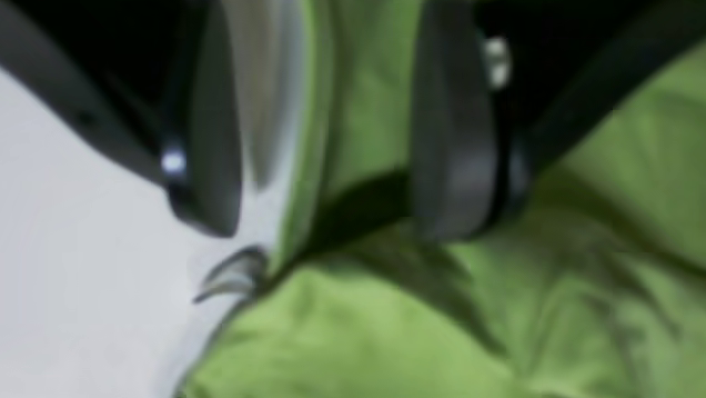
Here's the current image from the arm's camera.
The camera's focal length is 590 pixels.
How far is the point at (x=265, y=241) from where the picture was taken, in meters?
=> 0.132
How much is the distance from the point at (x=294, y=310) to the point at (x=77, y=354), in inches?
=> 1.7
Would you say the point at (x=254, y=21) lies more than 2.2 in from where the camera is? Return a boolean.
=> true
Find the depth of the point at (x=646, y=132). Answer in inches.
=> 7.4
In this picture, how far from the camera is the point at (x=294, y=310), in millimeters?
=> 126
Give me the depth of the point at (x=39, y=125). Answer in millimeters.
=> 106
